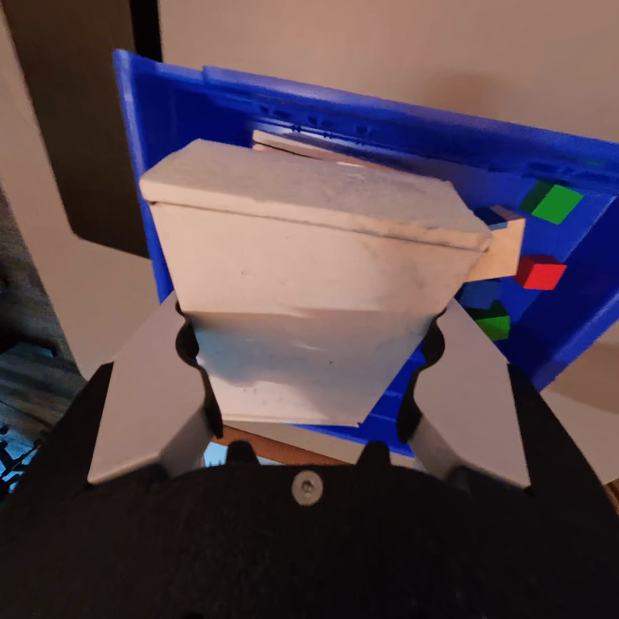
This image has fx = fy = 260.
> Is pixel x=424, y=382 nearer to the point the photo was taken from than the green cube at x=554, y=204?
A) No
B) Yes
B
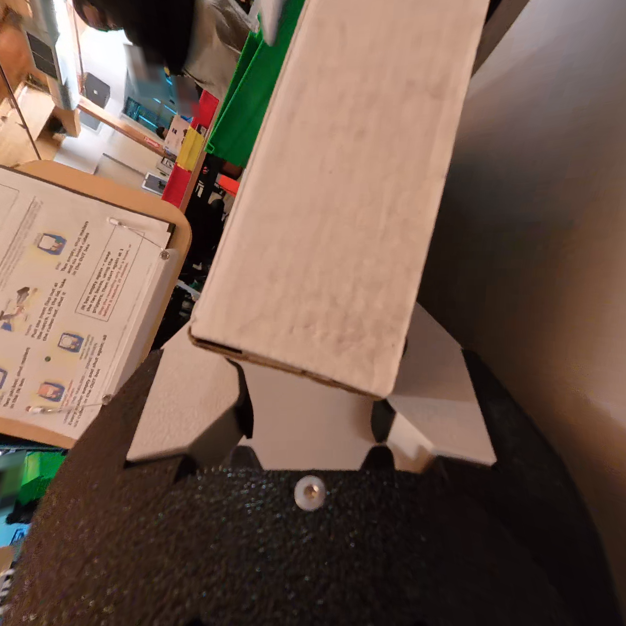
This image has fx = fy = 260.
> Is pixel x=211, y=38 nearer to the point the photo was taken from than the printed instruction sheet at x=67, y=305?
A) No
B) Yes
A
